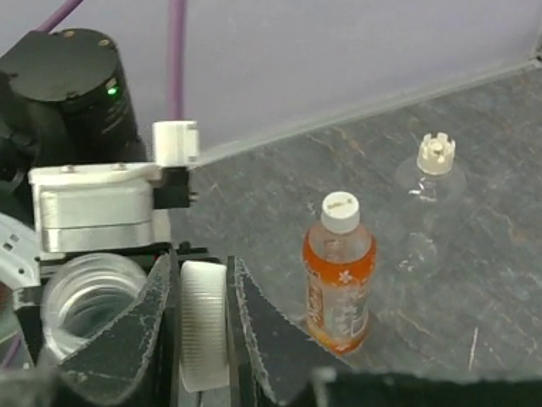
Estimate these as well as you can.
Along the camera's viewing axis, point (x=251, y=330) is 3.7 inches out.
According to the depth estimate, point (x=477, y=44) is 35.9 inches from the camera.
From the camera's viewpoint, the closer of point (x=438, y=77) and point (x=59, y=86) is point (x=59, y=86).
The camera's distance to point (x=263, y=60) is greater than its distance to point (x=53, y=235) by 23.6 inches.
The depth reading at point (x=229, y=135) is 34.7 inches.
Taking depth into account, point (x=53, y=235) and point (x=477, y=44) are 34.0 inches apart.
